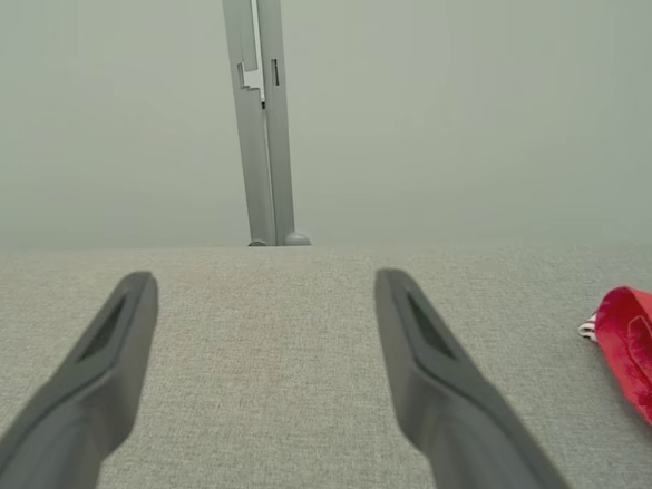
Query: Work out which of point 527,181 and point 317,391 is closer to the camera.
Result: point 317,391
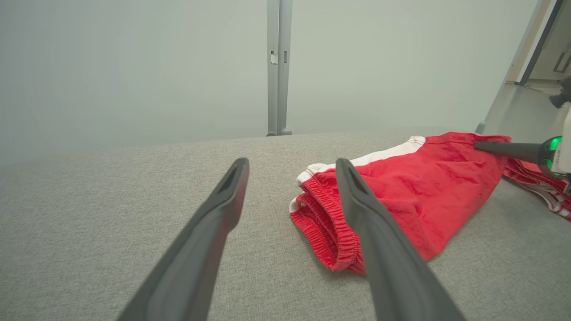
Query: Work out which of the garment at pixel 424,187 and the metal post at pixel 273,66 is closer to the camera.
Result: garment
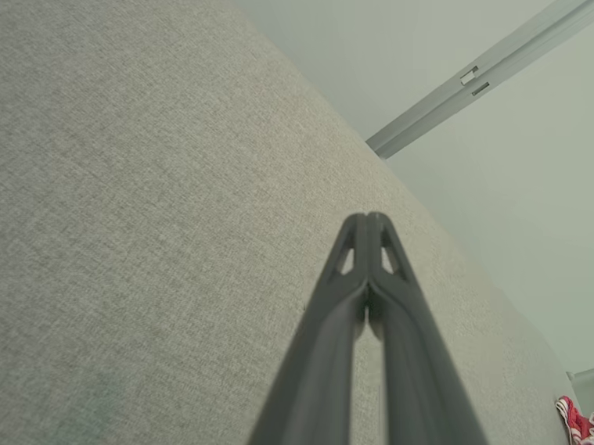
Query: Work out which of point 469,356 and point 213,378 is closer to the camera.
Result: point 213,378
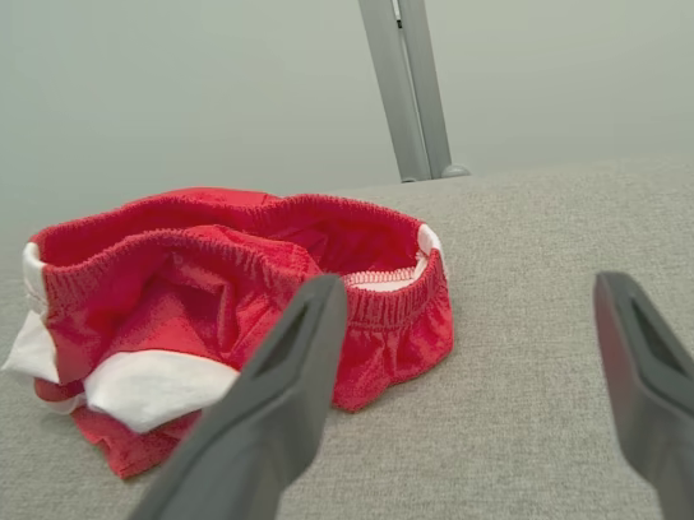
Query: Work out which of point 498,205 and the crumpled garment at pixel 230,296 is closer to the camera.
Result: crumpled garment at pixel 230,296
